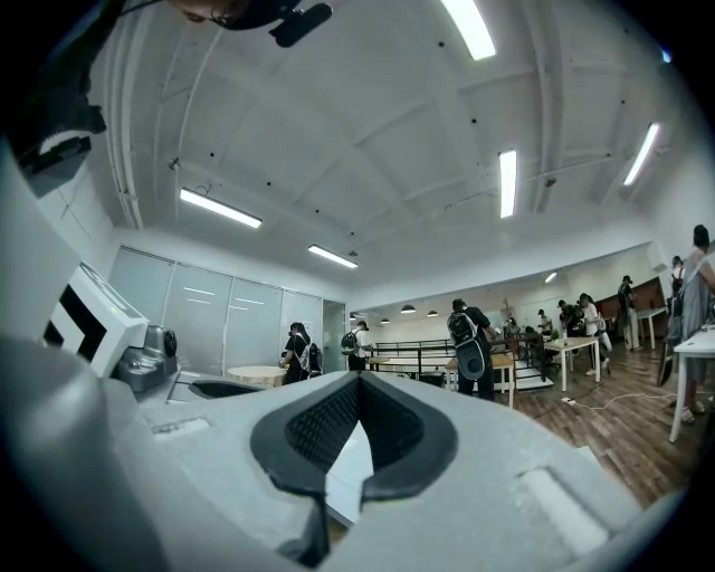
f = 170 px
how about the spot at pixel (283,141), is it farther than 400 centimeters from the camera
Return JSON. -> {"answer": false}
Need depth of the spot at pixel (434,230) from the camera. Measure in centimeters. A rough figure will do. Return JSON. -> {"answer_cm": 370}
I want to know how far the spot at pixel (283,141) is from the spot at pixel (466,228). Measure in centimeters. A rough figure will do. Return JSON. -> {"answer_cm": 397}
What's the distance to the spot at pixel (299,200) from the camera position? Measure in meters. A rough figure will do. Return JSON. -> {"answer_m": 2.87}
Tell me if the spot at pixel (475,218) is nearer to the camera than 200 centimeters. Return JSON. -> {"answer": false}
